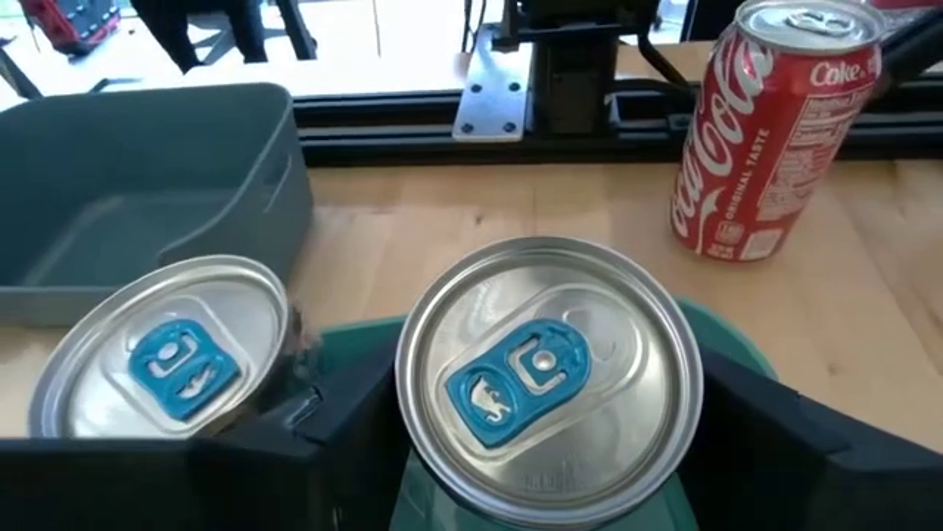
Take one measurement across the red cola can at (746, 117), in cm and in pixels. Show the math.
Real span ≈ 6.3 cm
Opposite edges: (697, 101), (838, 148)
Apparent span = √((838 − 697)² + (148 − 101)²) = 149 px
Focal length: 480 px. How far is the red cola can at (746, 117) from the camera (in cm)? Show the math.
Depth = focal length × real span ÷ apparent span = 480 × 6.3 ÷ 149 = 20.3 cm
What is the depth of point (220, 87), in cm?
29.7
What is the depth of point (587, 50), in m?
0.292
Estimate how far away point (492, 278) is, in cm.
9.1
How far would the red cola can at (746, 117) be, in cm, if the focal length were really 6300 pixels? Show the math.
Depth = focal length × real span ÷ apparent span = 6300 × 6.3 ÷ 149 = 266.4 cm
